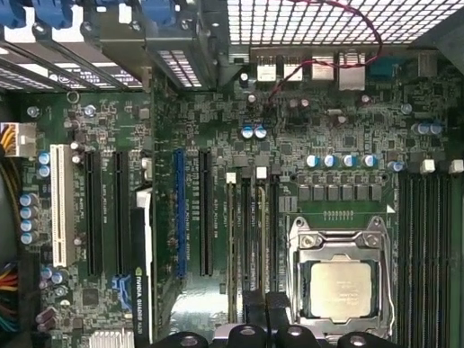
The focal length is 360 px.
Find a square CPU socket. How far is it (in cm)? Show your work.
Location: (342, 284)
Edges: (310, 292), (371, 292)
Size in the image = 371 − 310 = 61 px
Actual size ≈ 4.4 cm
Depth = focal length × actual size ÷ size in the image = 360 × 4.4 ÷ 61 = 26.0 cm
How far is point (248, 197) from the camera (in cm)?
25.6
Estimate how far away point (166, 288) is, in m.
0.212
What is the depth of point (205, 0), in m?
0.152
